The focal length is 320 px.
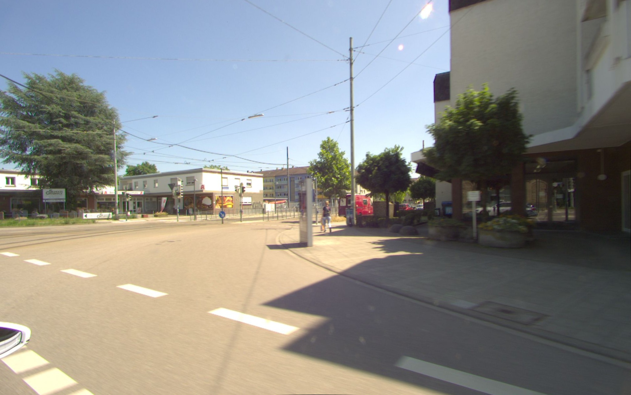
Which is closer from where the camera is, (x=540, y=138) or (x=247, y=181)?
(x=540, y=138)

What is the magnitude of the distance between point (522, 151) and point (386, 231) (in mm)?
7526

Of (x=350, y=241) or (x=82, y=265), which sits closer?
(x=82, y=265)

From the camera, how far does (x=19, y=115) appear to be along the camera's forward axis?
131 feet

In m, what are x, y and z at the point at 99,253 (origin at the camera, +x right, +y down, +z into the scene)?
(-7.32, 1.61, 10.89)

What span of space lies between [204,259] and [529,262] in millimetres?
8331

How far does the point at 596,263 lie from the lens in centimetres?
702

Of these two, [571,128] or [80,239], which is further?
[80,239]

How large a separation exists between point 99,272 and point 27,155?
40.6m

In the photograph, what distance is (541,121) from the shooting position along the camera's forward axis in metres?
13.6

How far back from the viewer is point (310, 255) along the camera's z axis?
32.3 ft

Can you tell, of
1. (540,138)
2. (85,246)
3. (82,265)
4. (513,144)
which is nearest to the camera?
(82,265)

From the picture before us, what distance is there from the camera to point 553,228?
13439mm

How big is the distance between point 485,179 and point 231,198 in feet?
159

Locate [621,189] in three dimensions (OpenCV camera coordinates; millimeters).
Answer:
(11608, -502, 12263)

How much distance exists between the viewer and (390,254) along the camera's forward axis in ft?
30.4

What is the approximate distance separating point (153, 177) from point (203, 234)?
150ft

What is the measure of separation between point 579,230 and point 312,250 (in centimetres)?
1101

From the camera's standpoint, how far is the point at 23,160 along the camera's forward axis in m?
38.8

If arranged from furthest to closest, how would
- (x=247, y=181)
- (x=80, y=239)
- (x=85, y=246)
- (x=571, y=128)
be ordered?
(x=247, y=181)
(x=80, y=239)
(x=85, y=246)
(x=571, y=128)

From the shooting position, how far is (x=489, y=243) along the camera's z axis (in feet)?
30.4

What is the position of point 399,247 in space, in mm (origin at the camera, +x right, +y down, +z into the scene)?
(2693, 1340, 10357)

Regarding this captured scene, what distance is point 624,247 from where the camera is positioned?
9062 millimetres
